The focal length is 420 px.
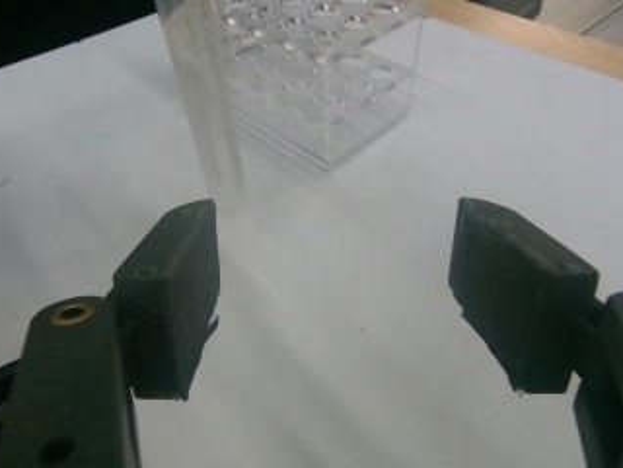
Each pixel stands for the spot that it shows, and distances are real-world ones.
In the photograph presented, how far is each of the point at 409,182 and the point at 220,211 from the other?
0.360 feet

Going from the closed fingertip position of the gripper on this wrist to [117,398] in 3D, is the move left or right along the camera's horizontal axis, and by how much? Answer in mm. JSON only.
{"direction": "left", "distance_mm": 32}

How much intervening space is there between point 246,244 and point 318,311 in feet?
0.177

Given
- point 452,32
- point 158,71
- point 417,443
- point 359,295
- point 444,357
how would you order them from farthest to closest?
point 452,32 → point 158,71 → point 359,295 → point 444,357 → point 417,443

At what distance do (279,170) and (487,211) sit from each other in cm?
17.8

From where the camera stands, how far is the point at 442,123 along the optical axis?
28.4cm

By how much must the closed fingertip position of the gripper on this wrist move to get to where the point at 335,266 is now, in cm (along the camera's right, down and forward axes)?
(0.5, 0.9, 9.8)

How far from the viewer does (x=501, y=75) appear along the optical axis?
1.051 feet

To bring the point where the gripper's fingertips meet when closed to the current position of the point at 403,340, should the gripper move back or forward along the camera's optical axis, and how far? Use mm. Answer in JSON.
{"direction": "forward", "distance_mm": 71}

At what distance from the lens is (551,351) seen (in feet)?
0.250

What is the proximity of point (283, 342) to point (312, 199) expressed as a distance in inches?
3.46

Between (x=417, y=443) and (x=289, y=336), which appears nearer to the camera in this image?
(x=417, y=443)

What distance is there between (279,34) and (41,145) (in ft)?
0.589

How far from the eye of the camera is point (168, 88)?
32.3 cm

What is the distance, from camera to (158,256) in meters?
0.076

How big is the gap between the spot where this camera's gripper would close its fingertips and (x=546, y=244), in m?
0.050

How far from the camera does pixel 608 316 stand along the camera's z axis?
6.8 centimetres

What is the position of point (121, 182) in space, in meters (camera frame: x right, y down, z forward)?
(-0.115, -0.031, 0.254)

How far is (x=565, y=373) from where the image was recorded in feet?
0.252

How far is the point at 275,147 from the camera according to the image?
0.273 metres

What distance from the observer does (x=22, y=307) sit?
198 mm

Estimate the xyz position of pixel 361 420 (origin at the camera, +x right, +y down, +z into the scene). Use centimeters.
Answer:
(1.9, 7.1, 16.2)

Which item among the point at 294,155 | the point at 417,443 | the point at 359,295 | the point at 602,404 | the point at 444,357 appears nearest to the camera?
the point at 602,404

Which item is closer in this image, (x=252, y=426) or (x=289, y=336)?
(x=252, y=426)

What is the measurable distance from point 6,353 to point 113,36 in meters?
0.315

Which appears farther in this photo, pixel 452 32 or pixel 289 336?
pixel 452 32

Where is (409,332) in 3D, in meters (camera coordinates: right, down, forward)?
(0.043, 0.043, 0.186)
